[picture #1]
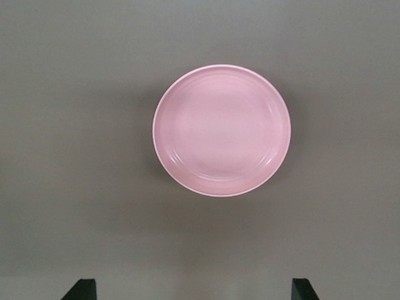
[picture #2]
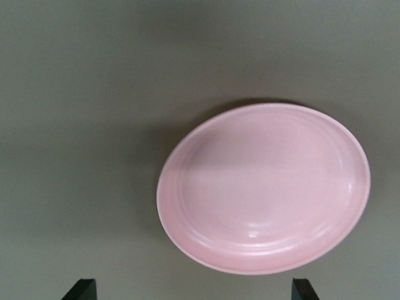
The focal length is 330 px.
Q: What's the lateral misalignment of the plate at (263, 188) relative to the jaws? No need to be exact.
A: Right: 6 cm
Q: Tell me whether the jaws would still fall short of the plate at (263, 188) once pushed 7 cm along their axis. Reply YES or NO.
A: YES
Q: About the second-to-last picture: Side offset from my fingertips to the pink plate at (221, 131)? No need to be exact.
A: Right: 2 cm
